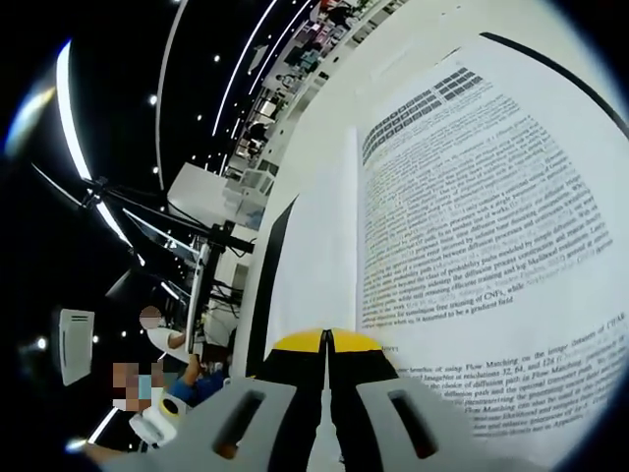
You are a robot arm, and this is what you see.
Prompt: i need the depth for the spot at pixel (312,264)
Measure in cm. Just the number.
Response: 19.7

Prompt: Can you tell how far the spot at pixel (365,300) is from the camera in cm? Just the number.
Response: 11.4

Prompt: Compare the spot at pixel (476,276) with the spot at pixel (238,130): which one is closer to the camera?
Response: spot at pixel (476,276)

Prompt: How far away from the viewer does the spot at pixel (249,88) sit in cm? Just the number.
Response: 453.5

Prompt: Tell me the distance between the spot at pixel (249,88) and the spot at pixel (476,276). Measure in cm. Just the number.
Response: 664.2

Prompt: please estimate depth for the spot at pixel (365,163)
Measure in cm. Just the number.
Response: 16.7

